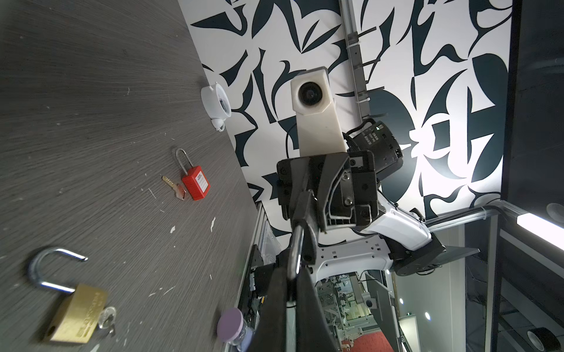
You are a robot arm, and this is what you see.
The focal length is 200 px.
If a grayscale depth render shows close things white and distant things black, which would be blacker, the red padlock at pixel [196, 184] or the brass padlock at pixel [77, 317]?
the red padlock
If the gripper pulled the red padlock at pixel [196, 184] sideways toward itself, which way would the red padlock at pixel [196, 184] slide, right or left, from the camera's view?
right
With a depth crop keeping only points closer than some threshold, which of the red padlock at pixel [196, 184] or the brass padlock at pixel [77, 317] could be kept while the other is removed?
the brass padlock
Should a rope on the brass padlock at pixel [77, 317] be pulled leftwards to centre it in the frame?
no
Pushing the red padlock at pixel [196, 184] rightward: does that bring it nearer the image centre?
yes
